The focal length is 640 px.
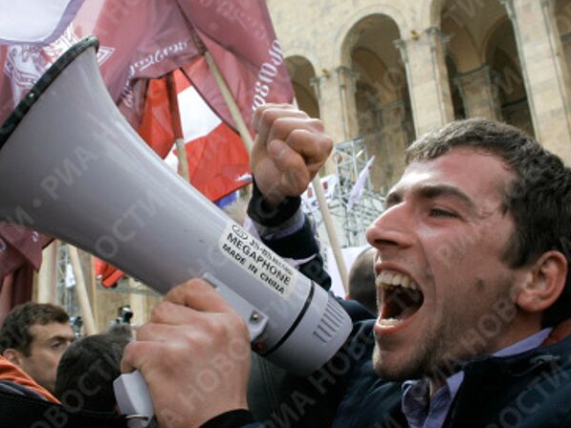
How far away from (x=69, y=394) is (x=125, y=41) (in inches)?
162

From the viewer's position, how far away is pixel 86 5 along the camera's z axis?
653 cm

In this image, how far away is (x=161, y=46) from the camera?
6009 millimetres

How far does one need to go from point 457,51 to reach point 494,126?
2032 cm

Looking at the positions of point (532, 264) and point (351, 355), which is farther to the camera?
point (351, 355)

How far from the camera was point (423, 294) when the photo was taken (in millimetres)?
1620

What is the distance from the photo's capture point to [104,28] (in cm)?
607

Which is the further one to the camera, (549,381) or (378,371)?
(378,371)

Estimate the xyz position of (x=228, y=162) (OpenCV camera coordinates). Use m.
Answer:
(-0.65, -0.58, 7.23)

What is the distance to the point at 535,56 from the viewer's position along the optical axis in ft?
46.4

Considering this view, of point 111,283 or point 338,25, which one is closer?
point 111,283

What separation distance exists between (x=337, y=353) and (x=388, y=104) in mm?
21021

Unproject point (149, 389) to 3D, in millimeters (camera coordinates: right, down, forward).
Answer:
(-260, 337, 1222)

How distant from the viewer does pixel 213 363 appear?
3.97ft

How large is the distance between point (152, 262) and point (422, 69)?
1553 centimetres

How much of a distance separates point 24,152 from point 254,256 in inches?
22.0

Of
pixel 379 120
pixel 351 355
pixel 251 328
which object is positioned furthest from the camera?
pixel 379 120

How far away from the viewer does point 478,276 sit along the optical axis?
1.57 meters

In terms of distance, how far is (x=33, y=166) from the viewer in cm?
132

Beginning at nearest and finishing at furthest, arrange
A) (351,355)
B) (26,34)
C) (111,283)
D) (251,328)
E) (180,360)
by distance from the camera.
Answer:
(180,360) < (251,328) < (351,355) < (26,34) < (111,283)

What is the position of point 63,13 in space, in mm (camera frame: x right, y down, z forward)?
(-1367, -1234, 3937)

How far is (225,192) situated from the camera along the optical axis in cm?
706

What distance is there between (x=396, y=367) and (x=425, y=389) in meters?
0.16
